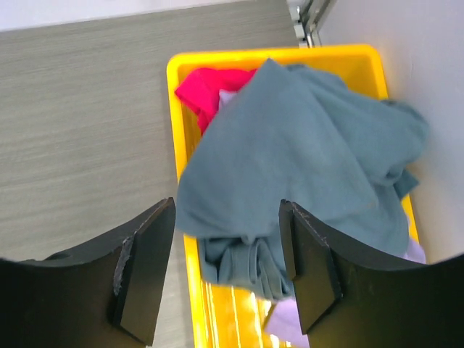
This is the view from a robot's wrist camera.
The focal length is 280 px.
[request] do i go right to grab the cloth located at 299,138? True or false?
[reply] true
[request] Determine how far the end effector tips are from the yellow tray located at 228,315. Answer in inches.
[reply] 8.9 in
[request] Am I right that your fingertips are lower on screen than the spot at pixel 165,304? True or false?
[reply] false
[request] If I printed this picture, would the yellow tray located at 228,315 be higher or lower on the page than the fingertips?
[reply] lower
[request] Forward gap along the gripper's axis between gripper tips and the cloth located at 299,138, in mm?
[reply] 86 mm
